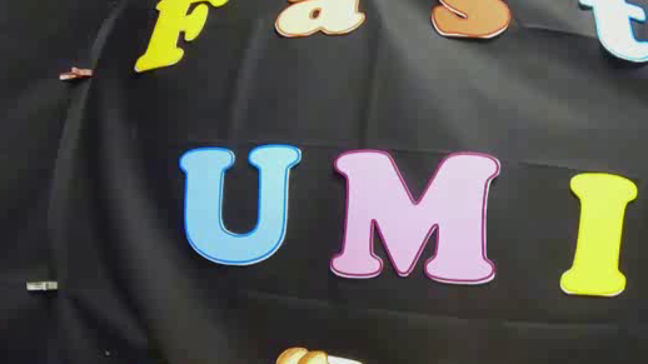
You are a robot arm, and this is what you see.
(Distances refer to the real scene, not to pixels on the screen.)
From the spot at [302, 340], how far is the spot at [359, 338]? Roughly is fine.

0.14 meters

From the spot at [350, 165], how far is the spot at [269, 89]? Roughly is fine.

0.32 meters

From the spot at [182, 293], how far is the spot at [257, 222]? Roughly is fine.

0.29 meters

Given the spot at [302, 340] and the spot at [269, 89], return the one closer to the camera.

The spot at [302, 340]

